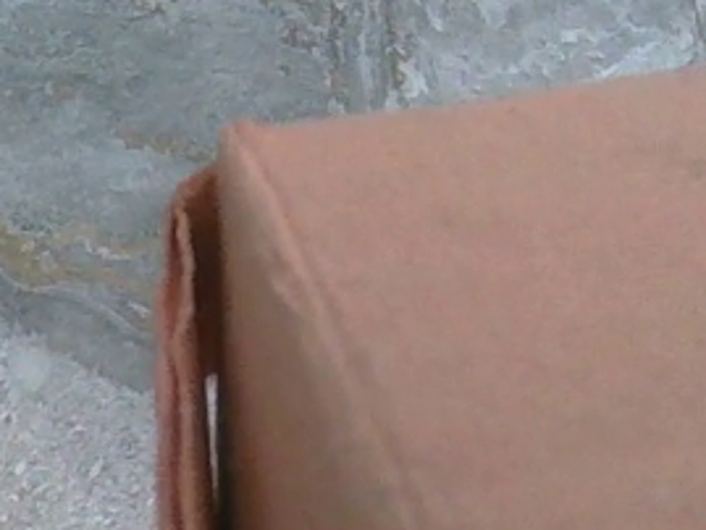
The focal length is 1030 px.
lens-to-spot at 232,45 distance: 0.319 metres
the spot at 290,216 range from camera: 0.075 metres
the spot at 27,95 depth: 0.273 metres
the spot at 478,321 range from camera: 0.066 metres
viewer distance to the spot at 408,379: 0.062 metres
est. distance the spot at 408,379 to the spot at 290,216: 0.018 metres
